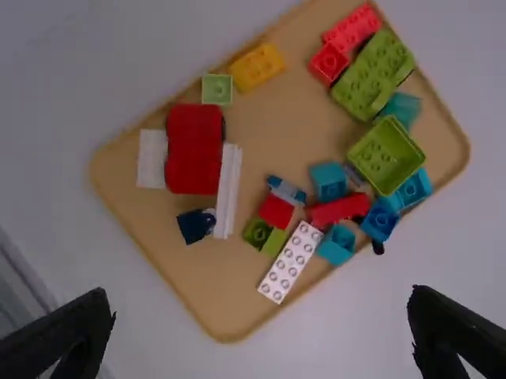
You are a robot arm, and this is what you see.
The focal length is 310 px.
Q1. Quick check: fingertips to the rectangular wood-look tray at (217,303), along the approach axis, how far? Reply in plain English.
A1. Projected onto the approach axis, the distance from the fingertips to the rectangular wood-look tray at (217,303) comes to 19.4 centimetres.

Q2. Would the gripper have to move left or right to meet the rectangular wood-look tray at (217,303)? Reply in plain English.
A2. The rectangular wood-look tray at (217,303) is positioned to the gripper's left.

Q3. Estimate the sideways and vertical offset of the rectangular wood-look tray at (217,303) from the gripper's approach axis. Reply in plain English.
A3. The sideways and vertical offset from the gripper's axis to the rectangular wood-look tray at (217,303) is 4.9 centimetres to the left and 20.1 centimetres down.

